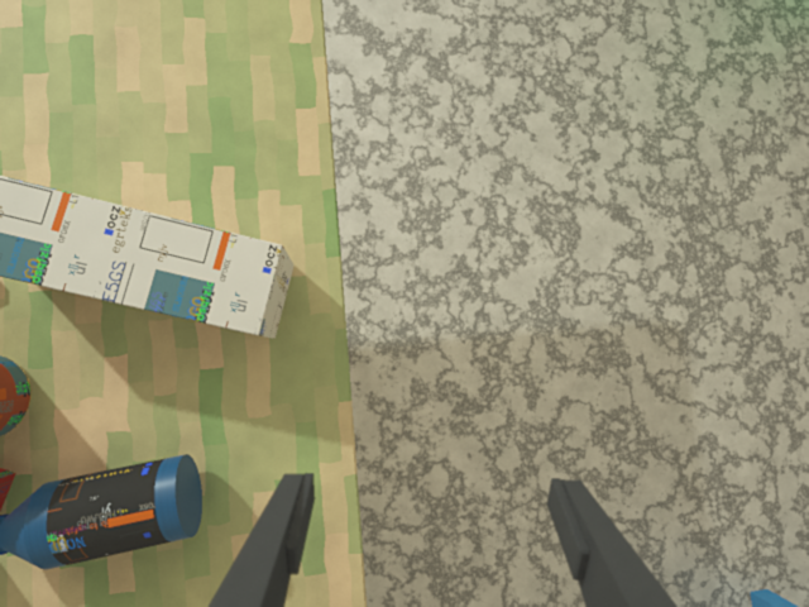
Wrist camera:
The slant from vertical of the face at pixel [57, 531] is 89 degrees.
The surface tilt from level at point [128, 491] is 34 degrees.
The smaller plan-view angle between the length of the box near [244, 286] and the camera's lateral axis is 13 degrees.
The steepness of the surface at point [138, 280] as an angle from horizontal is 0 degrees.
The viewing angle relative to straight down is 9 degrees.
